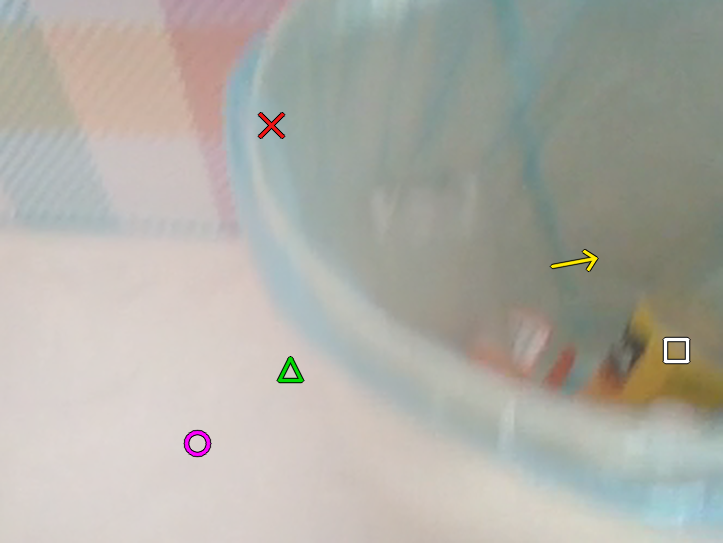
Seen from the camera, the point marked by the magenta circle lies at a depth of five hundred thirty-eight millimetres.
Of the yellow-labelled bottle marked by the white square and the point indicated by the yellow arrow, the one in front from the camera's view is the yellow-labelled bottle marked by the white square.
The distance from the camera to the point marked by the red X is two hundred seventy-one millimetres.
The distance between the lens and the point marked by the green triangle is five hundred seventy-one millimetres.
